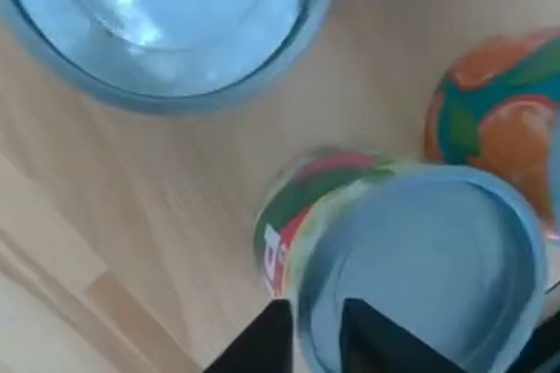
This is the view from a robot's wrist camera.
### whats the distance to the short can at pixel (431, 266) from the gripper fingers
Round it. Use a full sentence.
The short can at pixel (431, 266) is located 4 centimeters from the end effector's fingertips.

